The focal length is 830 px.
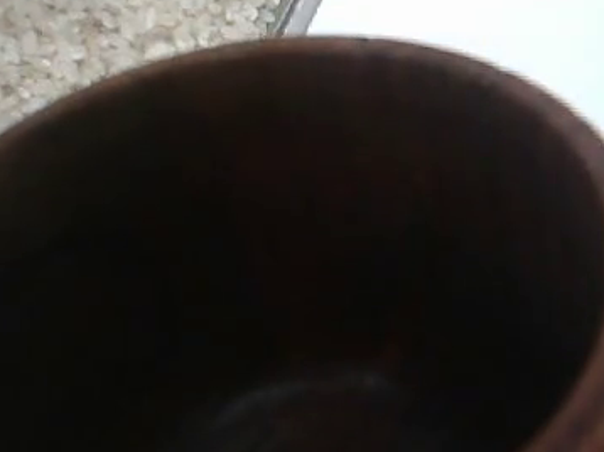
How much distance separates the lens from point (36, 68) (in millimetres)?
178

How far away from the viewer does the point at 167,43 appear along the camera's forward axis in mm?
189

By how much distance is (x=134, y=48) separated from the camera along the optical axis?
18.6 centimetres

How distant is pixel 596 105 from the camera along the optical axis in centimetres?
34.6

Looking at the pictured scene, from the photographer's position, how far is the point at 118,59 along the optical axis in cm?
18.5

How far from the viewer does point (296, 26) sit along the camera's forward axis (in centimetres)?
20.1

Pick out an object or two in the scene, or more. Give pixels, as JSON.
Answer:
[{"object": "empty wooden cup", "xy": [257, 378]}]

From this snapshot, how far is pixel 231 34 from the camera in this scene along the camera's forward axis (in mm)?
196

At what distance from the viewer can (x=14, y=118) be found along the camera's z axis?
17.6 cm
